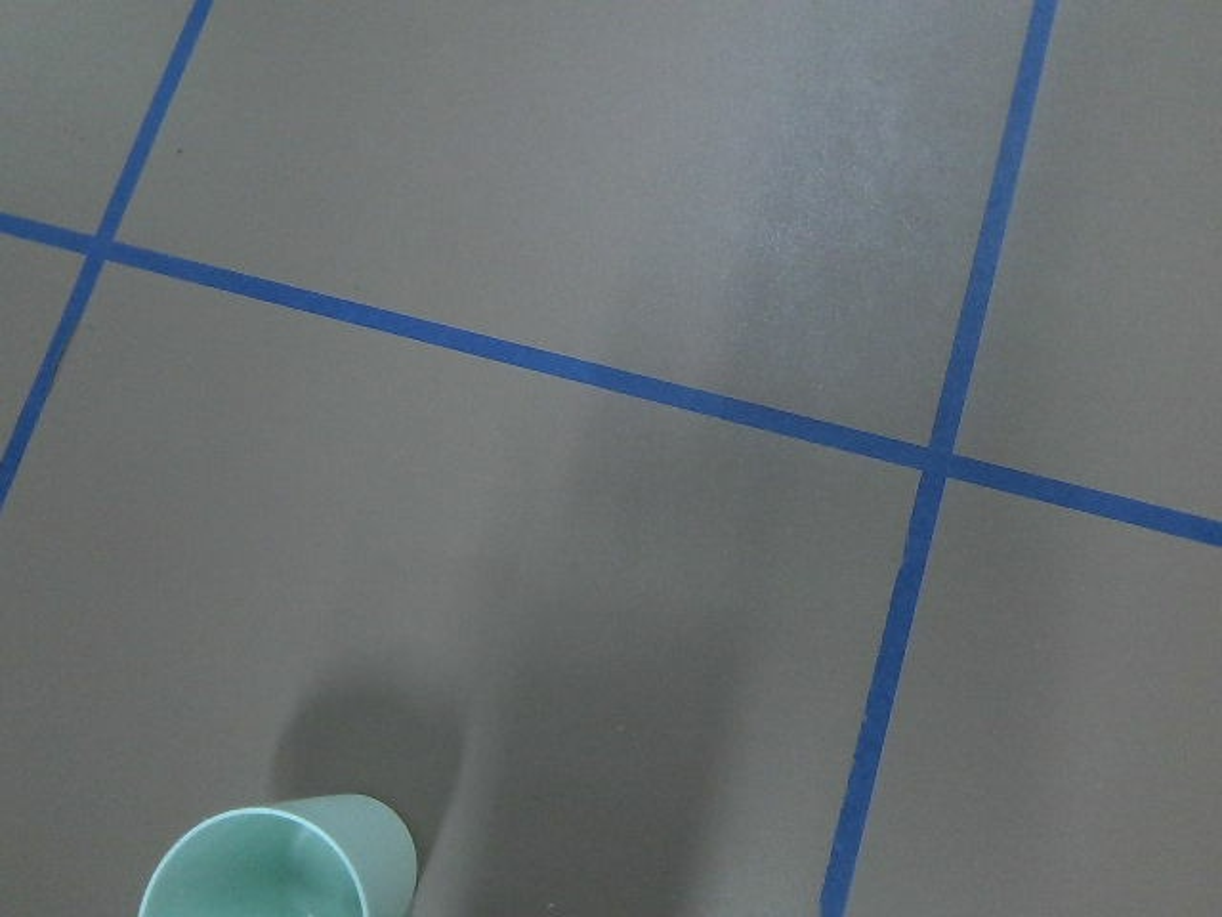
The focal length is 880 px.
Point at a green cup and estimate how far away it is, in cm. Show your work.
Location: (291, 854)
Edge pixels: (165, 855), (415, 855)
Size in the image = 415 - 165 = 250 px
Physical size ≈ 9.3 cm
Distance from the camera = focal length * physical size / size in the image = 880 * 9.3 / 250 = 32.7 cm
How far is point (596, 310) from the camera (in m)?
0.395
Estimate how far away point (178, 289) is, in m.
0.418
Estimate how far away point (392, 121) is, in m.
0.423
